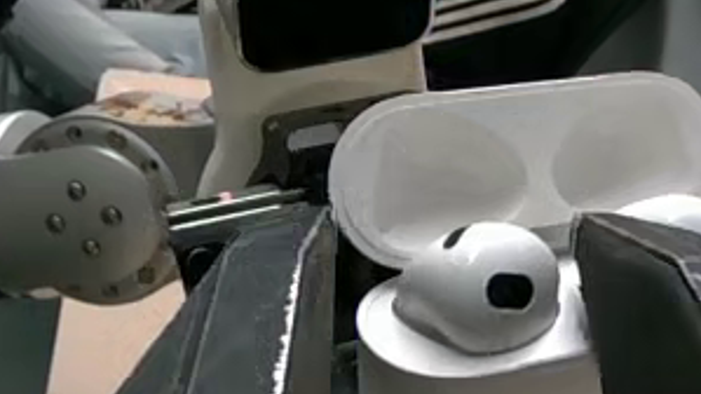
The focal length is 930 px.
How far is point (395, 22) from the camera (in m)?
0.186
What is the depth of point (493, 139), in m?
0.148
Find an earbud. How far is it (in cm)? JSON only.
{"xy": [477, 294], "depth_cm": 10.5}
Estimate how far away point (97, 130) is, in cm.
25.1
